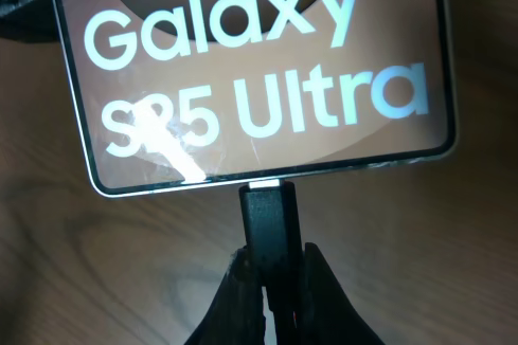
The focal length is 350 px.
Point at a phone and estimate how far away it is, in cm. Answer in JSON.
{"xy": [261, 73], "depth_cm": 7.4}
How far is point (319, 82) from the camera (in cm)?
7.3
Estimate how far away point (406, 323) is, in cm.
23.8
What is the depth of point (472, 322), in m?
0.23
